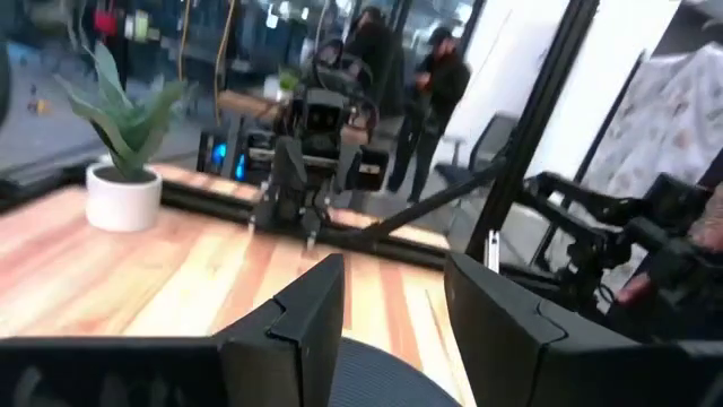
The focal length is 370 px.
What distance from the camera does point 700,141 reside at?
1739 millimetres

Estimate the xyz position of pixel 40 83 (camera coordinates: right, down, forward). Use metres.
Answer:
(-3.416, -1.305, 3.814)

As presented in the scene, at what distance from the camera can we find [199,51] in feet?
12.75

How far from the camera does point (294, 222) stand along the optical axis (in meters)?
0.66

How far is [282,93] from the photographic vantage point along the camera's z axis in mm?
2076

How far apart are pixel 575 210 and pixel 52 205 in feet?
3.07

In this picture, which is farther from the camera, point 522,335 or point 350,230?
point 350,230

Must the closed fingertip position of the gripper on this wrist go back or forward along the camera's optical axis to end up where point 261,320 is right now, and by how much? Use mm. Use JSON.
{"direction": "back", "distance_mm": 44}

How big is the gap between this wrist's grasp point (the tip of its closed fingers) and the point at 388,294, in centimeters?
48.4

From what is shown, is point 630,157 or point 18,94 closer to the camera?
point 630,157

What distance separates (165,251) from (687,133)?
7.701 ft

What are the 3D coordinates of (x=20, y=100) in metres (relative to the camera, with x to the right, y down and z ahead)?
(-3.177, -0.989, 3.352)

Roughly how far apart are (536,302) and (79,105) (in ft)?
1.87

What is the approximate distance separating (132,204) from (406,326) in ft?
1.41

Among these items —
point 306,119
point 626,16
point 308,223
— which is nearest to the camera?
point 306,119

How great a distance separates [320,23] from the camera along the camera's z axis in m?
3.61

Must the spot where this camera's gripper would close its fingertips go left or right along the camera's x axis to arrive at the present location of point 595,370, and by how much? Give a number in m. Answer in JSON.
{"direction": "right", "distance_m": 0.020}

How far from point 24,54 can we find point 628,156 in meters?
5.63

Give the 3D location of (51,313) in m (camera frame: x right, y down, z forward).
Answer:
(-0.321, 0.109, 0.371)

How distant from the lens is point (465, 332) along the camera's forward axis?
0.292 feet

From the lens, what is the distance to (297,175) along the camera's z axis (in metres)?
0.43

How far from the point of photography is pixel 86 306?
39.2 cm

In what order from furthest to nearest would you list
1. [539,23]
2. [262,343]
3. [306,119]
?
1. [539,23]
2. [306,119]
3. [262,343]

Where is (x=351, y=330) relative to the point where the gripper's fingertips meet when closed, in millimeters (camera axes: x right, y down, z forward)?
(-26, 141, 365)

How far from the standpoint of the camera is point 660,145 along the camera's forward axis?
1.97 metres

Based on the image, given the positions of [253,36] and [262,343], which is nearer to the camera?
[262,343]

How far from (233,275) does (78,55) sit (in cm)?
484.3
